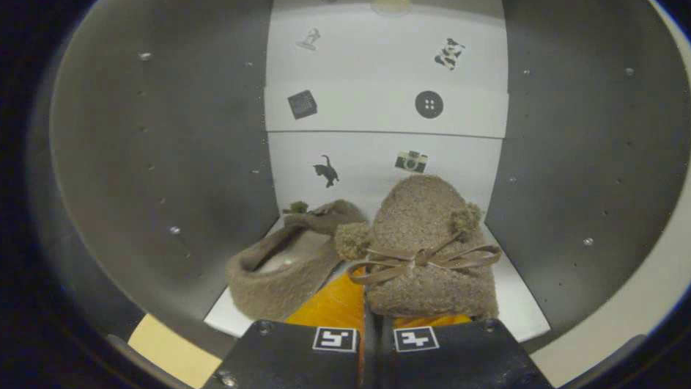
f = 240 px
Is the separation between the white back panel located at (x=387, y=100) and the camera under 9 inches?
No
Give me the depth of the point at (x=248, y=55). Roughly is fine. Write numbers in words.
Ten inches
